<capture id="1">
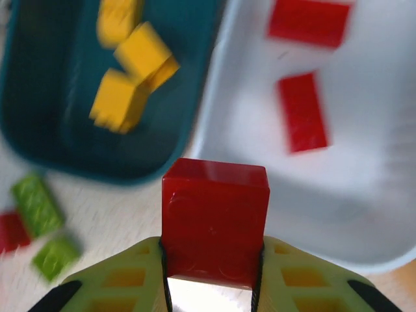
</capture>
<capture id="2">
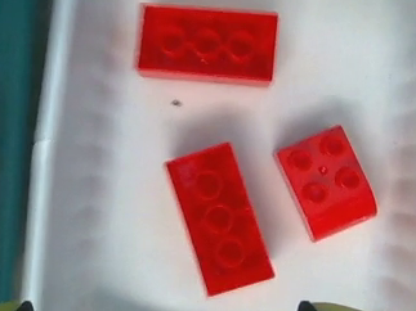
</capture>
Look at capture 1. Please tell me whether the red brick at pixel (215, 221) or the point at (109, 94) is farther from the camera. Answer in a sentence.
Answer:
Between the red brick at pixel (215, 221) and the point at (109, 94), the more distant from the lens is the point at (109, 94).
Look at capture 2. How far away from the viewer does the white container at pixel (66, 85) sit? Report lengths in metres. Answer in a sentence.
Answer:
Along the camera's viewing axis, the white container at pixel (66, 85) is 0.197 m out.
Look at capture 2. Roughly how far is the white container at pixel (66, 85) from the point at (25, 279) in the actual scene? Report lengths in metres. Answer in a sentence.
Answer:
The white container at pixel (66, 85) and the point at (25, 279) sit about 0.078 m from each other.
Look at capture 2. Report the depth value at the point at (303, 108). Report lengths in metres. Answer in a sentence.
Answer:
The point at (303, 108) is at a depth of 0.252 m.
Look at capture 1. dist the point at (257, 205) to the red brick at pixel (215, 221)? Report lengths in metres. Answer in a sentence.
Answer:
The distance of the point at (257, 205) from the red brick at pixel (215, 221) is about 0.013 m.
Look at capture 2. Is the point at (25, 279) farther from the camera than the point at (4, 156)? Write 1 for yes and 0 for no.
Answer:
0
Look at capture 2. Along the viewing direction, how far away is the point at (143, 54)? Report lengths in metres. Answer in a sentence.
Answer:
Along the camera's viewing axis, the point at (143, 54) is 0.230 m out.
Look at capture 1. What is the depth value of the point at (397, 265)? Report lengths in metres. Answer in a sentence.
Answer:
Seen from the camera, the point at (397, 265) lies at a depth of 0.157 m.
